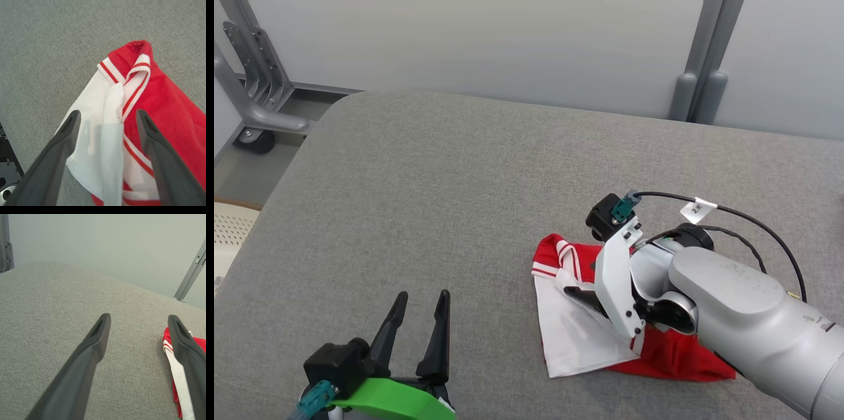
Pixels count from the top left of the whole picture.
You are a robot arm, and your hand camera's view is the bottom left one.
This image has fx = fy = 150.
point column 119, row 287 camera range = 436 mm
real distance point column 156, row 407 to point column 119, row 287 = 327 mm
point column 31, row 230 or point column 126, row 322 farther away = point column 31, row 230
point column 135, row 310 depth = 348 mm
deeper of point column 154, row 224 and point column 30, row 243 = point column 30, row 243
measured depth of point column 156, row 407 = 190 mm
